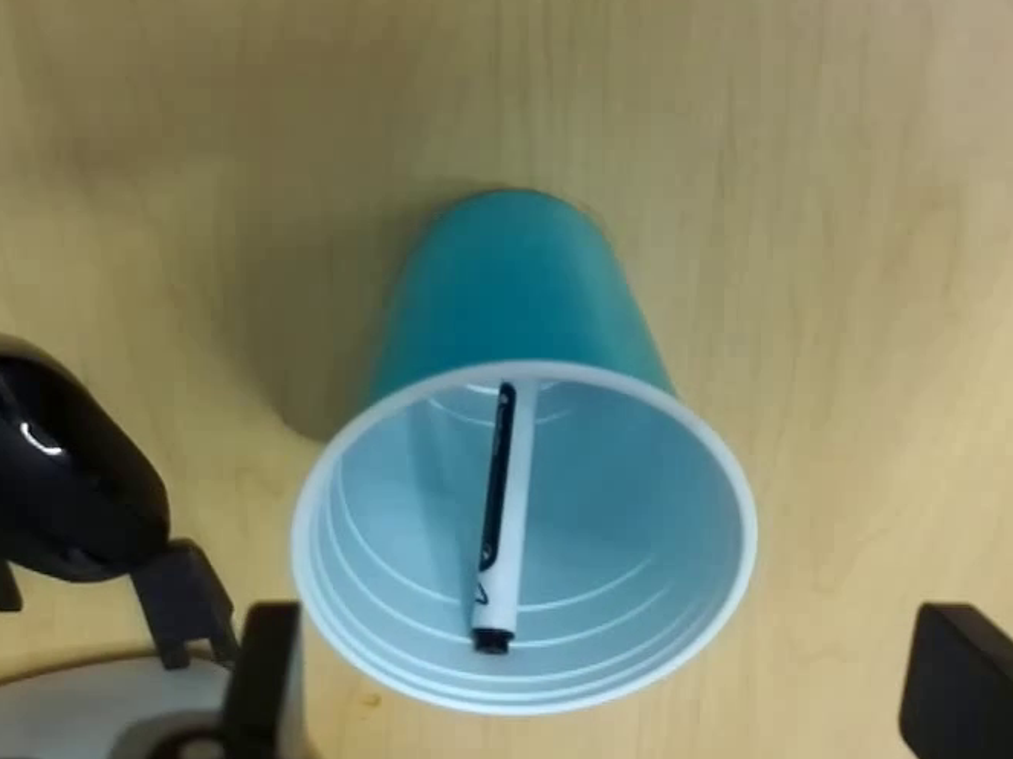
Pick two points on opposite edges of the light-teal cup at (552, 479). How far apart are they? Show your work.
Actual size ~ 8.6 cm
Edges: (368, 394), (750, 570)
Size in the image = sqrt((750 - 368)**2 + (570 - 394)**2) = 421 px
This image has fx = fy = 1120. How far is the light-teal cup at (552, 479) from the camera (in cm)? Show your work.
Distance from the camera = focal length * actual size / size in the image = 1120 * 8.6 / 421 = 22.9 cm
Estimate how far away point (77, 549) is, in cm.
35.5
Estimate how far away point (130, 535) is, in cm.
35.8
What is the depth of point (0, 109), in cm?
30.0
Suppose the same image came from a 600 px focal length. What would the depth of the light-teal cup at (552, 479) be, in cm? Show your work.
Distance from the camera = focal length * actual size / size in the image = 600 * 8.6 / 421 = 12.3 cm
